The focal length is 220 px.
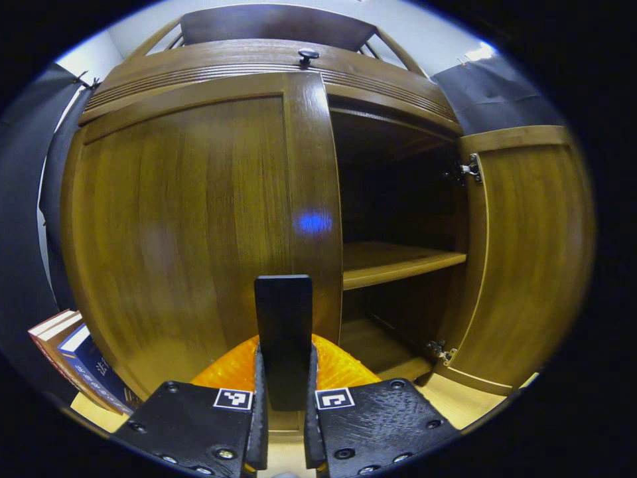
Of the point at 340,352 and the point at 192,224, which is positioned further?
the point at 192,224

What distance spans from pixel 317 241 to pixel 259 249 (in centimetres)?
4.0

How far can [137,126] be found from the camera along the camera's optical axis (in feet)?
0.34

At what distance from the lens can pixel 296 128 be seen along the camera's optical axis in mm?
131

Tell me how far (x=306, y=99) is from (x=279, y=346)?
0.622 ft

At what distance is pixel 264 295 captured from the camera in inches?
4.04

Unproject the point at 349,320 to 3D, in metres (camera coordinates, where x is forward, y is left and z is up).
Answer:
(0.621, -0.104, -0.288)

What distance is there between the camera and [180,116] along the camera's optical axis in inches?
4.49

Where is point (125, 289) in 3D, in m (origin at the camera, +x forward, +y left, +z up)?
(0.116, 0.157, -0.048)

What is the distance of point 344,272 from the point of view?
25.1 cm

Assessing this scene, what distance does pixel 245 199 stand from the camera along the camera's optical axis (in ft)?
0.43

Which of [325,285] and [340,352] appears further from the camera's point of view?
[325,285]

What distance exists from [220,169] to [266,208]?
45 mm

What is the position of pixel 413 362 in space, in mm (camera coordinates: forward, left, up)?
(382, -235, -318)

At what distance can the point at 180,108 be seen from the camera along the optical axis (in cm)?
11.2

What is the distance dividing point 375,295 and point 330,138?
57.3 centimetres

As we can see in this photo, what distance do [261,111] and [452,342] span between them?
1.623 feet

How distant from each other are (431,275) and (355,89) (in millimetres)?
393

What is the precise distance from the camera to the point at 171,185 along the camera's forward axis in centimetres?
12.1

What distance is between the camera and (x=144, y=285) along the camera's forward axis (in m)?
0.12
